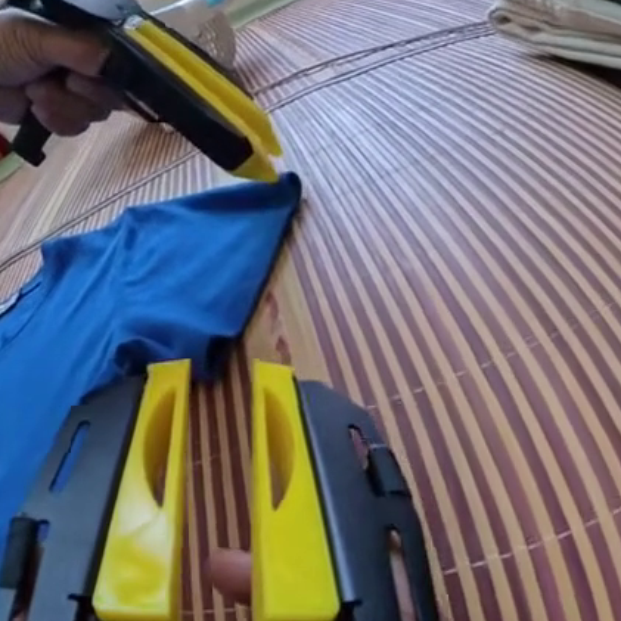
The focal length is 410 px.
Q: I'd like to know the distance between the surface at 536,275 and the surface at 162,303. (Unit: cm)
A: 30.8 cm
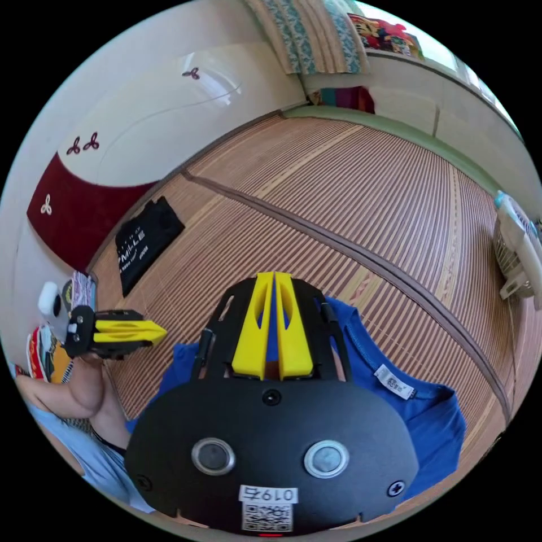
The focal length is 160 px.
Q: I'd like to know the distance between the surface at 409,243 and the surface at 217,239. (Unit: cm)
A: 55.5 cm
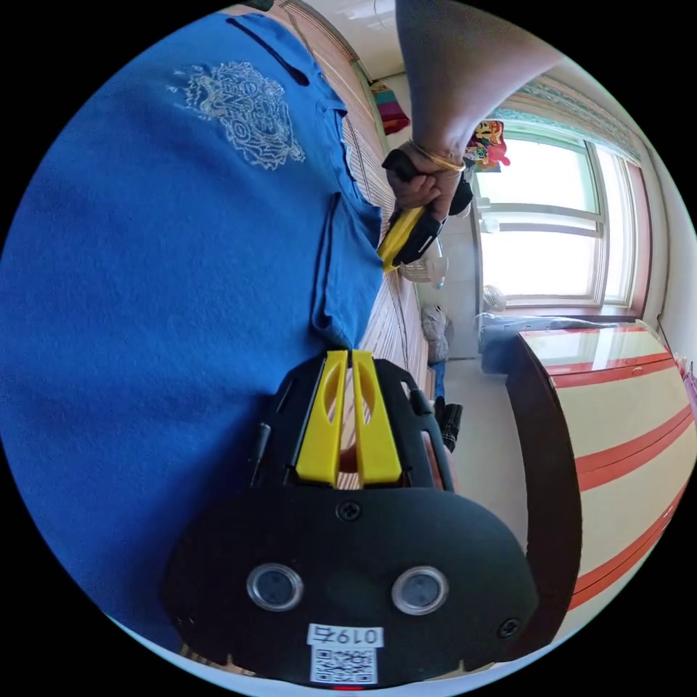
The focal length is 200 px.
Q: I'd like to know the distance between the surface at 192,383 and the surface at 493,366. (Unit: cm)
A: 235.0 cm
